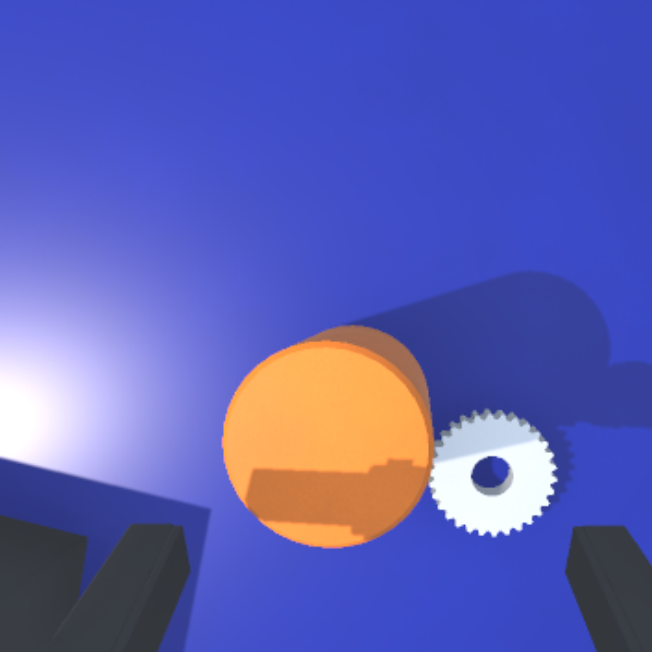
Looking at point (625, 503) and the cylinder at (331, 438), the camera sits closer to the cylinder at (331, 438).
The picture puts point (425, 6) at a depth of 19.2 cm.
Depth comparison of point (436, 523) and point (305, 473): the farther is point (436, 523).
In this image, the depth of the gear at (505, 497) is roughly 18.9 cm.
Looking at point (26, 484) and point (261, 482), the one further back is point (26, 484).
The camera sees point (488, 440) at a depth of 18.9 cm.
